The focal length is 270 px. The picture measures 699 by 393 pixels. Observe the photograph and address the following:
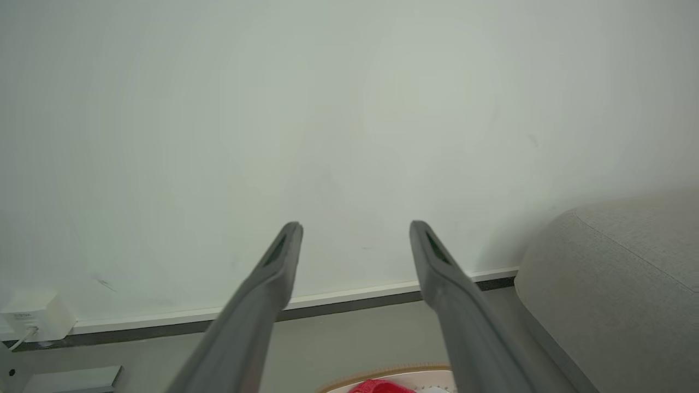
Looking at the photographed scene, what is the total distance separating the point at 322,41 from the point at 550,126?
1.601 ft

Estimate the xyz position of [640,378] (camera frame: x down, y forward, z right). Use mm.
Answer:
(248, 354, 419)

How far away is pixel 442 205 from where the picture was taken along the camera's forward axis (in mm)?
592

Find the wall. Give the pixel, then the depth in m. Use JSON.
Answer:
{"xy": [350, 109], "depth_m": 0.458}

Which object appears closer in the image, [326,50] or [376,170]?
[326,50]

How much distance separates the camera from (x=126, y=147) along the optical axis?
41.9 cm

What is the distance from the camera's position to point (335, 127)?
1.535ft

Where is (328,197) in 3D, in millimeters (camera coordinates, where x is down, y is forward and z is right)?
(-20, 531, -43)

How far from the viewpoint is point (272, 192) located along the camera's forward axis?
0.503 m

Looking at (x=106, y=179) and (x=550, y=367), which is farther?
(x=550, y=367)

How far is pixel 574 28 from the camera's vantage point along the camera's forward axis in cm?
45.6

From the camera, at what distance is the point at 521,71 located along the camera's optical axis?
1.573 feet

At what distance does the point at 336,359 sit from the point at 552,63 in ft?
2.424

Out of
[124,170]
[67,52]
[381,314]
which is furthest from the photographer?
[381,314]

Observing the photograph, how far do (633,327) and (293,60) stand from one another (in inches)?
25.45

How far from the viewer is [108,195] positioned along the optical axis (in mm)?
448

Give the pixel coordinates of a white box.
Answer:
(35, 316)

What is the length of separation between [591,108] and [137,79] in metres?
0.837

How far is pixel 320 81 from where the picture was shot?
0.428 m
